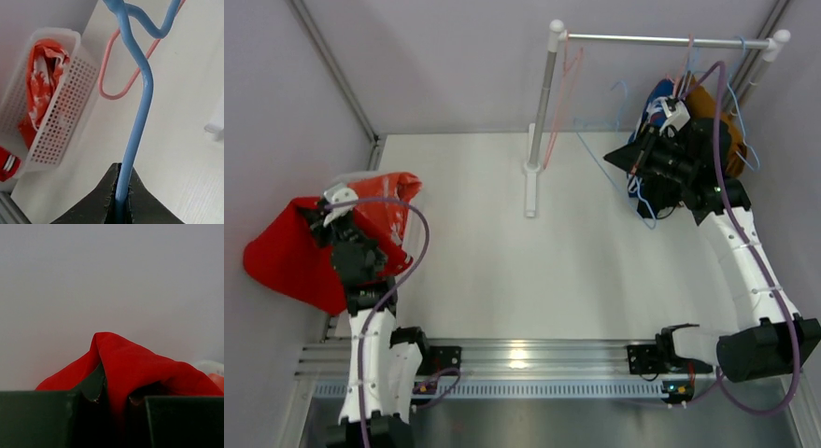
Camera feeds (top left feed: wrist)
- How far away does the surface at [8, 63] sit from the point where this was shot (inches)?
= 34.0
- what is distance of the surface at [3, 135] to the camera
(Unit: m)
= 0.875
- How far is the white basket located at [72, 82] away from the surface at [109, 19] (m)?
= 0.217
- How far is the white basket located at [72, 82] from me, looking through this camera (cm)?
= 69.8
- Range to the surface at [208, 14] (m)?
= 0.585
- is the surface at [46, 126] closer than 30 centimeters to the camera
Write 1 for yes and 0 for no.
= 0
